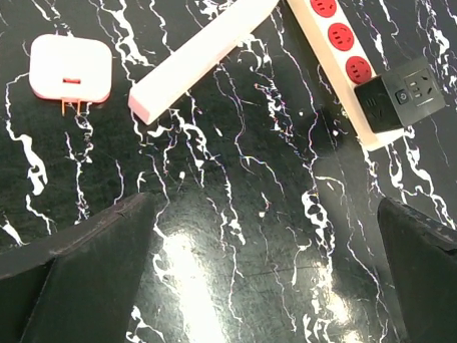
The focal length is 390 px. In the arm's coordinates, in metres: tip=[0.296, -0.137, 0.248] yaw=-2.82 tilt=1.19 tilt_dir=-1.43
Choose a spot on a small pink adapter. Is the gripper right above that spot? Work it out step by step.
Small pink adapter: pixel (71, 67)
Spot straight below the gripper: (163, 241)
Offset right in the picture ≈ -0.096 m
Offset up in the picture ≈ 0.145 m
Picture right, in the arm's axes = (cos(yaw), sin(yaw)) = (cos(-2.82), sin(-2.82)) = (-0.949, -0.316)
Picture up, in the arm's axes = (-sin(yaw), cos(yaw)) = (0.316, -0.949)
Move = offset right * picture right + offset up * picture up = -0.096 * (-0.949, -0.316) + 0.145 * (0.316, -0.949) = (0.137, -0.107) m
Target = tip + move = (0.296, -0.137) + (0.137, -0.107) = (0.433, -0.244) m
Length of the move = sqrt(0.137^2 + (-0.107)^2) = 0.174 m
Lined up (within 0.02 m)? 0.174 >= 0.02, so no
